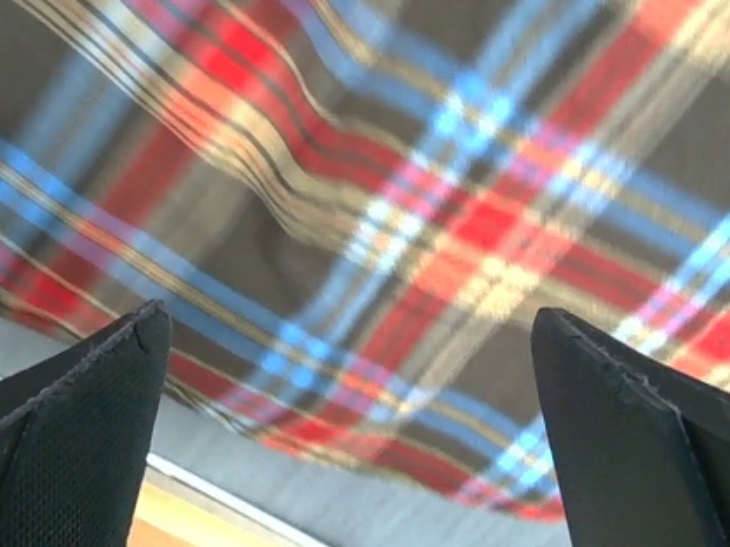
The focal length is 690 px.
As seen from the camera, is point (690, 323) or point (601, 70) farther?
point (690, 323)

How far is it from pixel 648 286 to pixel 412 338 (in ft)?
0.307

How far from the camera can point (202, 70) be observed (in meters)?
0.212

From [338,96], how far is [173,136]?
56 mm

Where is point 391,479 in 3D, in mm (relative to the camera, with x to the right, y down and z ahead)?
(12, 91, 309)

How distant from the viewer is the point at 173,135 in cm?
22.3

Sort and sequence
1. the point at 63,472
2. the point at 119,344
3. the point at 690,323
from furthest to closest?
the point at 690,323 > the point at 119,344 > the point at 63,472

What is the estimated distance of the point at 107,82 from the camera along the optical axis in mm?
215

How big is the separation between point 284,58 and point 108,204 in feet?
0.266

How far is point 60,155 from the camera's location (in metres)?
0.227

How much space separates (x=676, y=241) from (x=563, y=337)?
0.483 ft

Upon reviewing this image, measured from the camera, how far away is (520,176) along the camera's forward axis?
0.237 meters

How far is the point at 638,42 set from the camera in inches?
8.38

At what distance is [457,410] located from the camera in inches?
11.28

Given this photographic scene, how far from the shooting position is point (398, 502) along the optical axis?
12.53 inches

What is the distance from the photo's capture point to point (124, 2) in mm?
203

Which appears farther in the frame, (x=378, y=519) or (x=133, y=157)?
(x=378, y=519)

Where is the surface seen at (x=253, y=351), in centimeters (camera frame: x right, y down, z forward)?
(-4.3, 3.0, 26.6)

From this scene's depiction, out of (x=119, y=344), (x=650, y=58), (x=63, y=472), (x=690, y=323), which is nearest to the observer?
(x=63, y=472)

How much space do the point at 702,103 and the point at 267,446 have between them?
217 mm

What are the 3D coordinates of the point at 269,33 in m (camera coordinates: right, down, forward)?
(-0.030, -0.074, 0.207)
